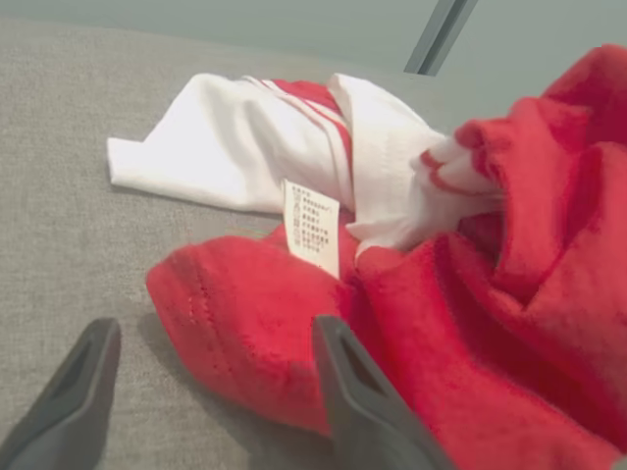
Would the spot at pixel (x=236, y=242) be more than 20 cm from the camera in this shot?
No
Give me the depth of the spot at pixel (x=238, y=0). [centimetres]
Maybe 61.3 cm.
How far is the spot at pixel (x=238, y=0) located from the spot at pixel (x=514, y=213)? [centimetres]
I get 58.0 cm.
